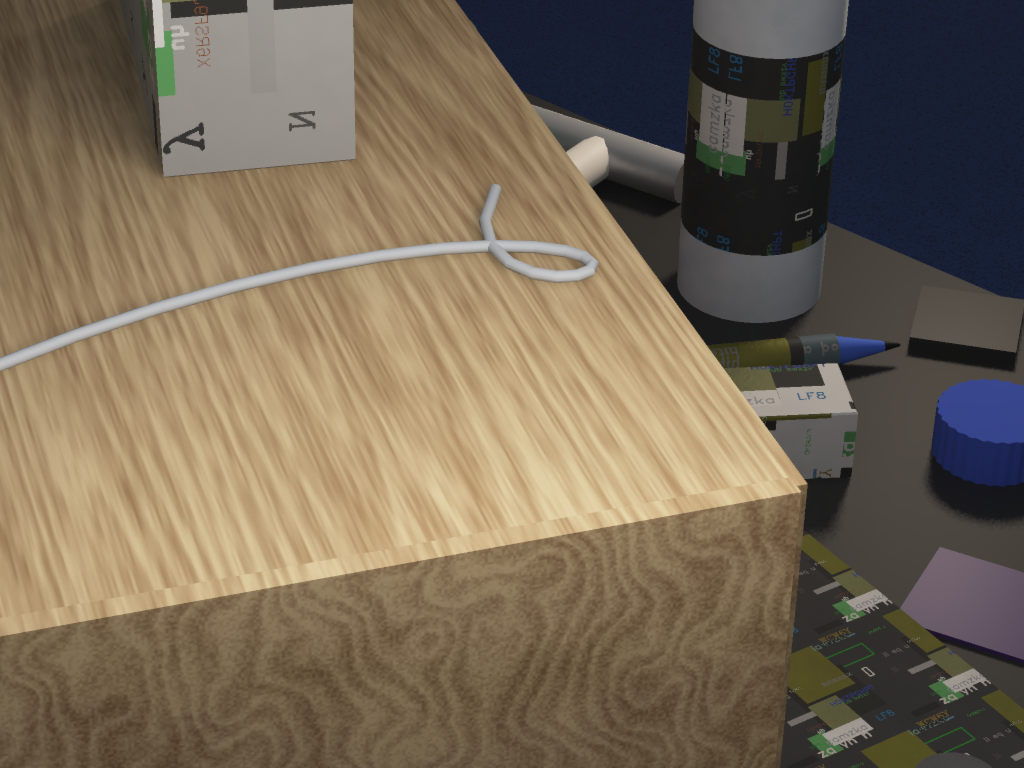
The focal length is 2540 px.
Q: Depth of the point at (72, 162) from the viewer?
A: about 83.3 cm
Q: How far is the point at (127, 712) from where the picture was taken?
A: about 64.9 cm
Q: In terms of distance to the camera, which is greater: the point at (926, 617) or the point at (265, 705)?
A: the point at (926, 617)
Q: Of the two, the point at (358, 604) and the point at (499, 121), which is closest to the camera?
A: the point at (358, 604)
